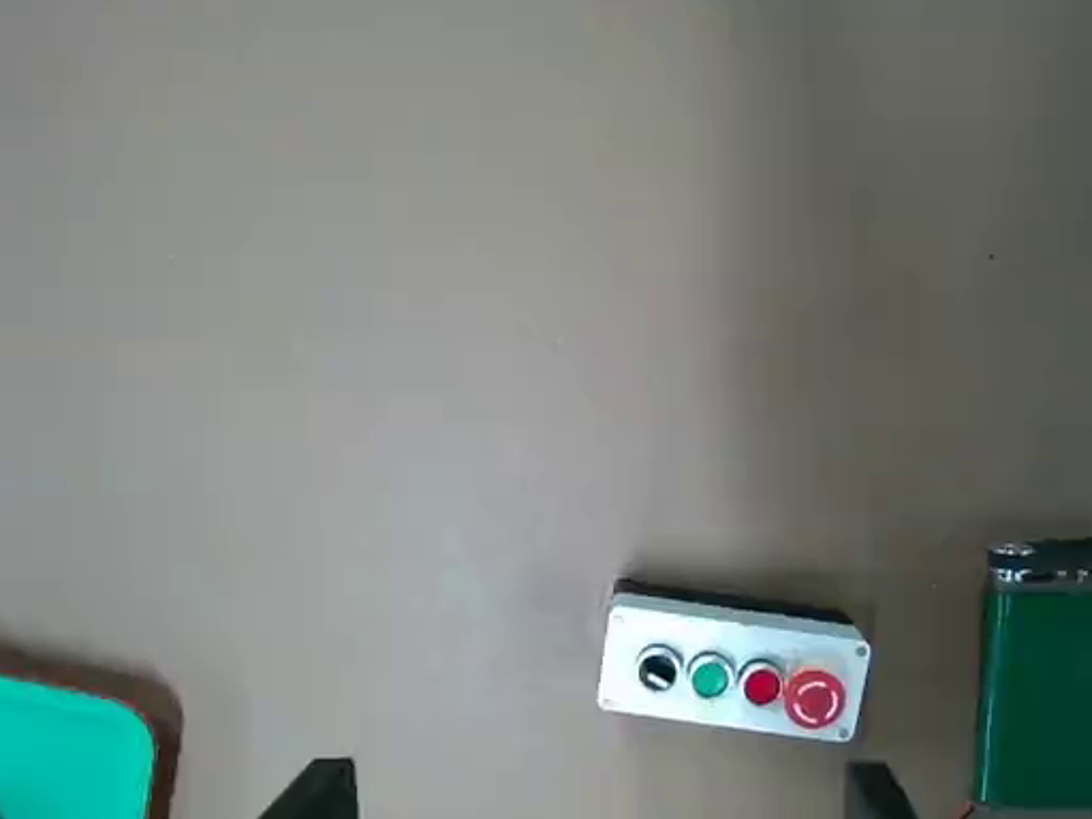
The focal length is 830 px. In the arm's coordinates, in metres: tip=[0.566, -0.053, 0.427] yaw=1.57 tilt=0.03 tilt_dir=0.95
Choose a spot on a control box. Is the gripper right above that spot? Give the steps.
Control box: at (706, 659)
Spot straight below the gripper: (632, 488)
Offset right in the image ≈ 0.047 m
Offset up in the image ≈ -0.101 m
Image right, in the arm's axes = (cos(yaw), sin(yaw)) = (cos(1.57), sin(1.57)) = (0.001, 1.000)
Image up, in the arm's axes = (-sin(yaw), cos(yaw)) = (-1.000, 0.001)
Move = offset right × image right + offset up × image up = 0.047 × (0.001, 1.000) + (-0.101) × (-1.000, 0.001) = (0.101, 0.047) m
Goal = tip + move = (0.566, -0.053) + (0.101, 0.047) = (0.667, -0.006) m
Distance to move = √(0.101² + 0.047²) = 0.111 m
Lined up (within 0.02 m)? 0.111 ≥ 0.02, so no
